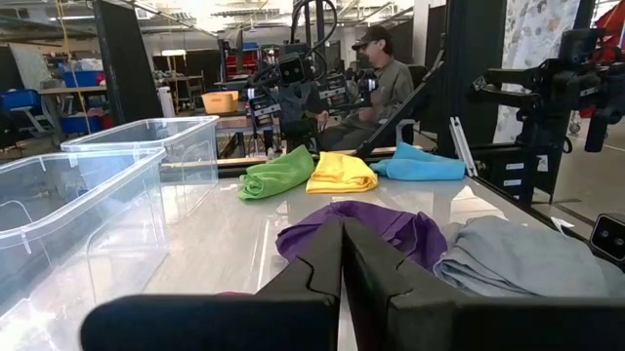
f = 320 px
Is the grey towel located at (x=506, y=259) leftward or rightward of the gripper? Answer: Looks like right.
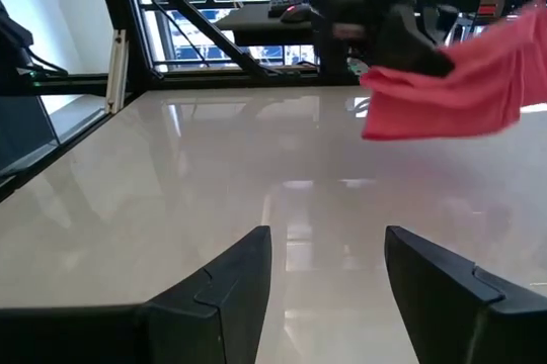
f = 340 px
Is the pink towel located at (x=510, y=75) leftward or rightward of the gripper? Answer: Looks like right.
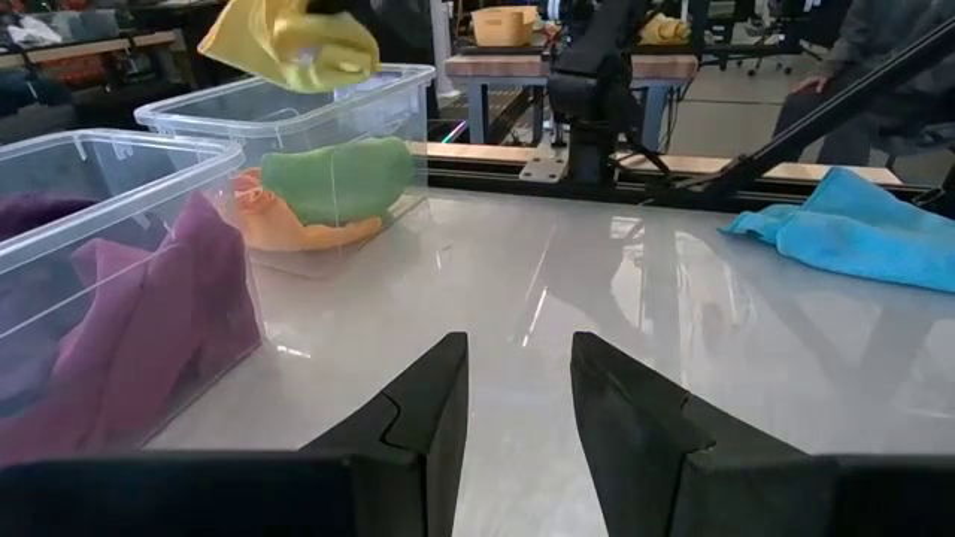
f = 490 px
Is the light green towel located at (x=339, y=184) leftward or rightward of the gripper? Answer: Looks like left.
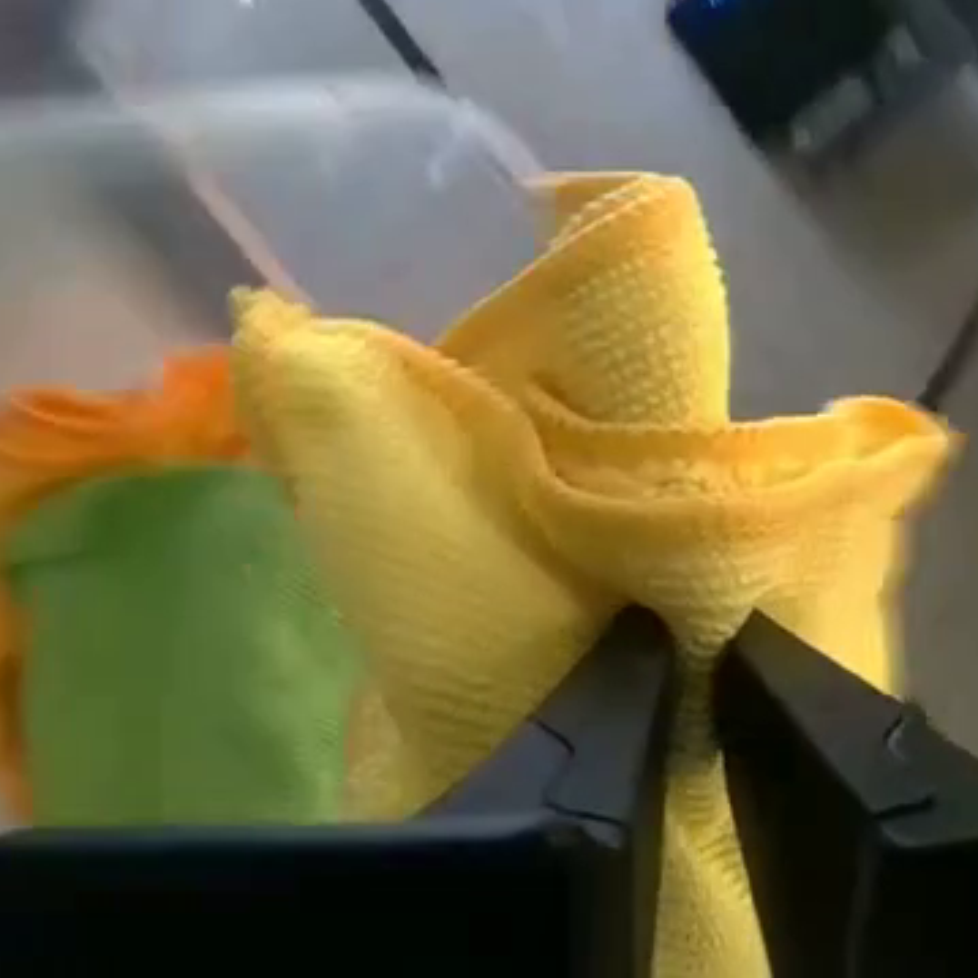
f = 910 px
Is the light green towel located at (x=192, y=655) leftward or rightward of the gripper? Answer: Looks like left.
